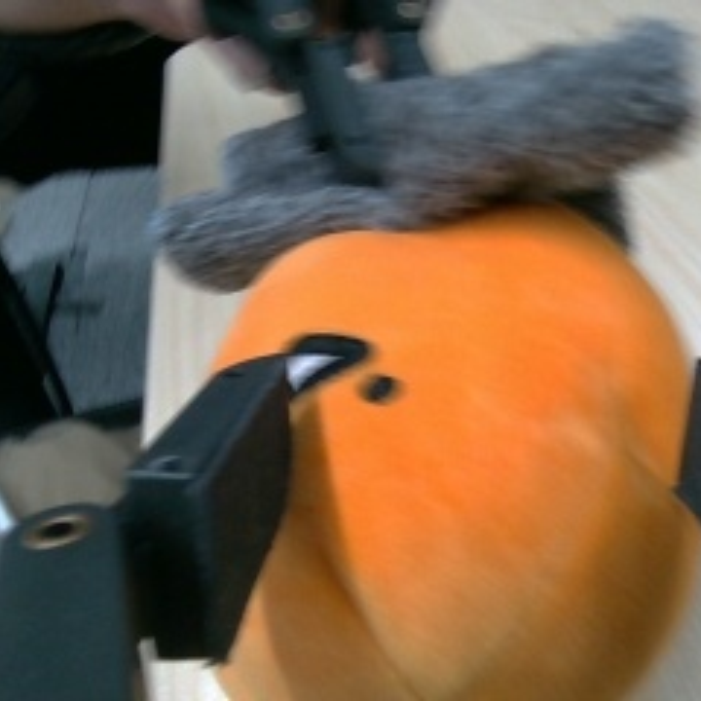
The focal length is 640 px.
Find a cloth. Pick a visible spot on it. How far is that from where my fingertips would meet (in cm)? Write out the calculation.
Where the fingertips would meet: pixel (476, 387), depth: about 11.2 cm
Cloth: pixel (465, 132), depth: about 13.8 cm
Ahead = object depth - fingertip depth = 13.8 - 11.2 = 2.6 cm
Right of the fingertips: about 0.0 cm
Down from the fingertips: about -5.4 cm
Distance = sqrt(ahead^2 + right^2 + down^2) = sqrt(2.6^2 + 0.0^2 + (-5.4)^2) = 6.0 cm
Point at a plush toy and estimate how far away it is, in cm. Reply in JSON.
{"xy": [465, 293], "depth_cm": 13.2}
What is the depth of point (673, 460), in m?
0.103
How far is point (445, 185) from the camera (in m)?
0.143
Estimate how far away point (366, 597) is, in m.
0.105
